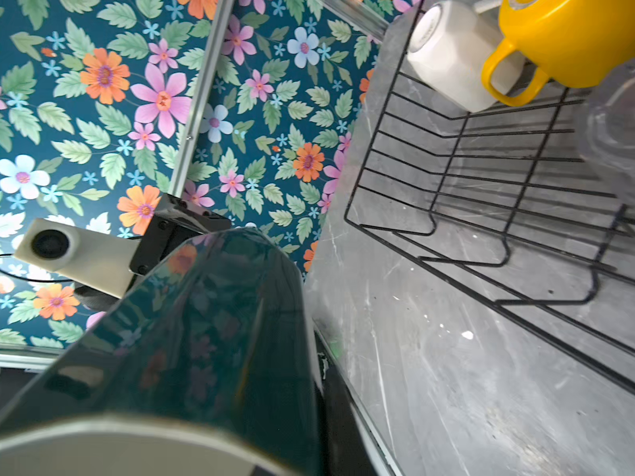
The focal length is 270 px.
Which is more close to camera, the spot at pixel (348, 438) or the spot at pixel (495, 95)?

The spot at pixel (348, 438).

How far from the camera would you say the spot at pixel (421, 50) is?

About 29.2 centimetres.

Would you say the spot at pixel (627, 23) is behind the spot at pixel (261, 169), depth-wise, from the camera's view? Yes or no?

No.

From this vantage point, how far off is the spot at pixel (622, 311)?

About 21.4 centimetres.

